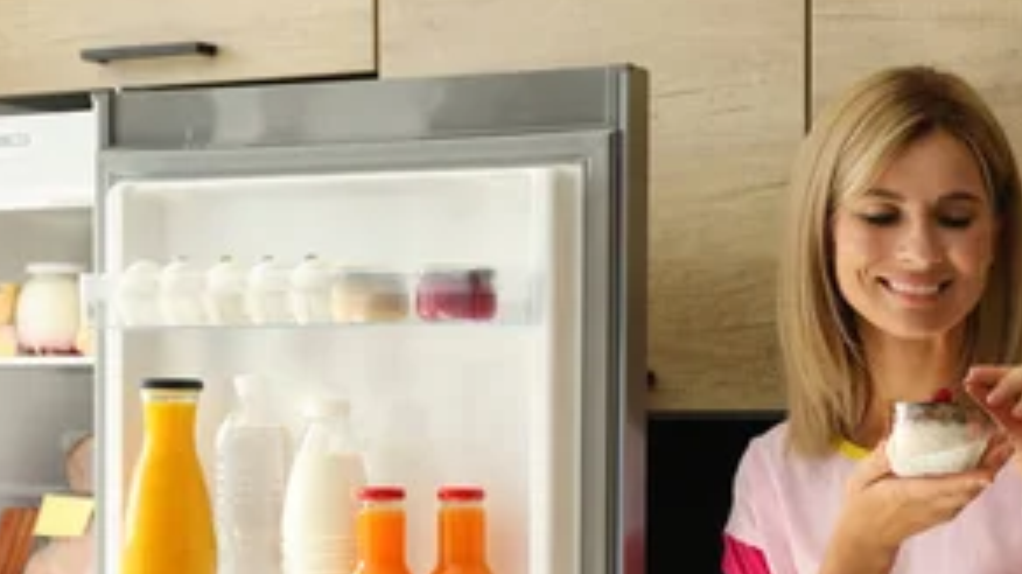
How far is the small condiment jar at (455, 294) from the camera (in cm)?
202.3
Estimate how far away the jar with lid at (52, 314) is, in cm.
250.8
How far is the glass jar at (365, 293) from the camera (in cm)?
205.5
